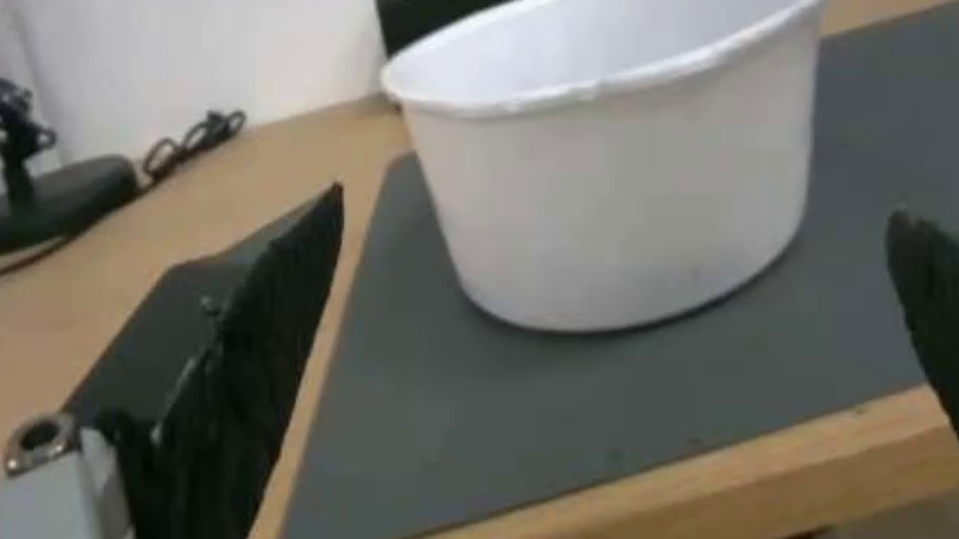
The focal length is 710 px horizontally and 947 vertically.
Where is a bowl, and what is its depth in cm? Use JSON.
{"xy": [624, 143], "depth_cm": 27.8}
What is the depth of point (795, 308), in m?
0.303
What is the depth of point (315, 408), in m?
0.326
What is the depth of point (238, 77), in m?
0.848
